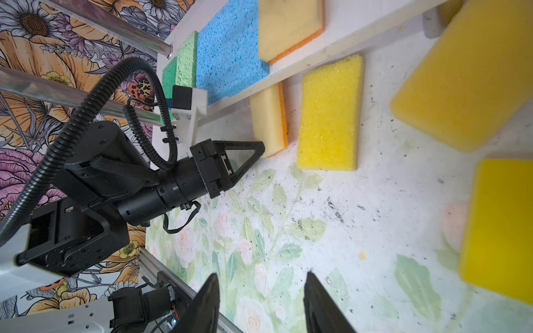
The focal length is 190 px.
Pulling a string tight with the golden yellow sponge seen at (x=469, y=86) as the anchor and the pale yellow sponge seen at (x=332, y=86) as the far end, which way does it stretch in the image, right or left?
left
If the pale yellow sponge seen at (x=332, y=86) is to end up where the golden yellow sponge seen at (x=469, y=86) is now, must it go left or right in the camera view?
right
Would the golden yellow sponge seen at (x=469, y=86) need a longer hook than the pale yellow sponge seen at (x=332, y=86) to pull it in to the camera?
no
